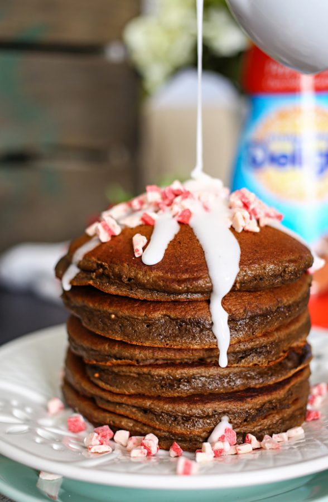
Query: How far is the stack of pancakes from where the picture was taken? In cm, please. Answer in JSON.
Result: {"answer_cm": 40.9}
Query: Where along the depth axis is the top pancake seen at (x=185, y=265), counting from the camera? In cm, please. Answer in JSON.
Result: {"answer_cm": 40.9}
Query: Is the camera more than 70 centimetres away from the white icing drizzle seen at (x=218, y=268)? Answer in JSON.
Result: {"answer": false}
Query: Estimate depth: the surface at (x=130, y=269). In cm, please. Answer in JSON.
Result: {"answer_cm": 41.4}
Query: Distance of the surface at (x=149, y=254) from the lens? In cm, please. Answer in JSON.
Result: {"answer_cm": 41.3}
